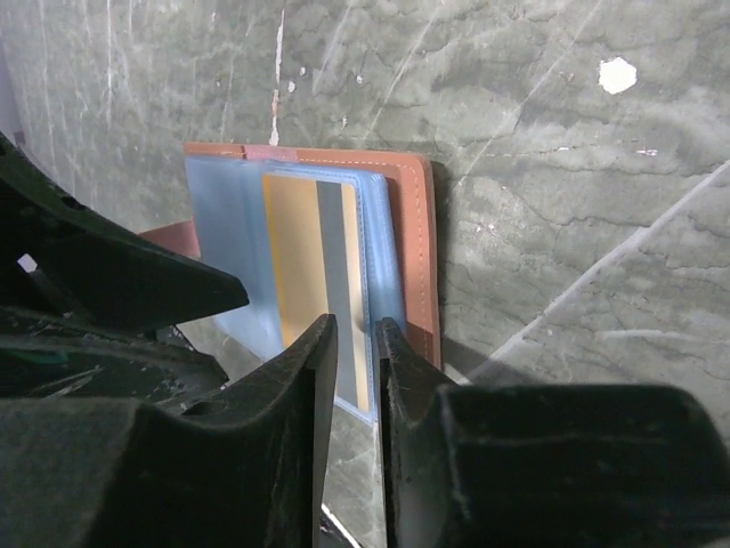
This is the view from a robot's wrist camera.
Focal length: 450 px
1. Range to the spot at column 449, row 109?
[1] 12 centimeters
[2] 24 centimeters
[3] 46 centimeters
[1] 12 centimeters
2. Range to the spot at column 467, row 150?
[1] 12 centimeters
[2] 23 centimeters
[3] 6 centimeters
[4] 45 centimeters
[1] 12 centimeters
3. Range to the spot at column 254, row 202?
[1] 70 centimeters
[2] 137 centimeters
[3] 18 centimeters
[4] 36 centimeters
[3] 18 centimeters
